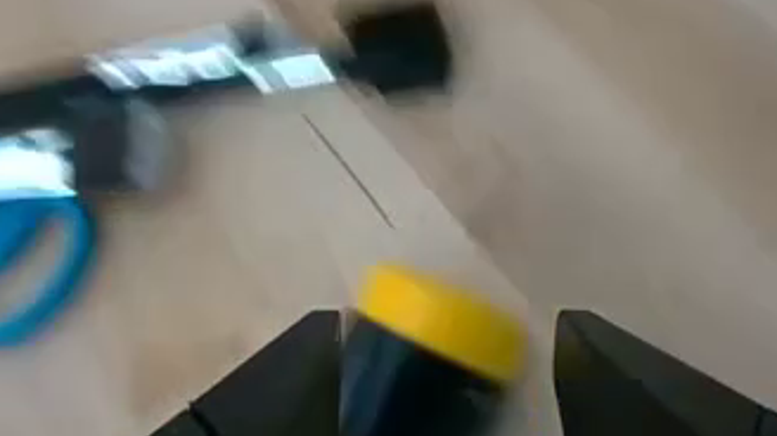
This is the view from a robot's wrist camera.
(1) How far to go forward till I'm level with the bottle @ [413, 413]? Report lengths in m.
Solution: 0.017 m
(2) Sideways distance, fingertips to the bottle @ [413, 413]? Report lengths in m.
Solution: 0.005 m to the left
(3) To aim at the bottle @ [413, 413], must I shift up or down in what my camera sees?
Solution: down
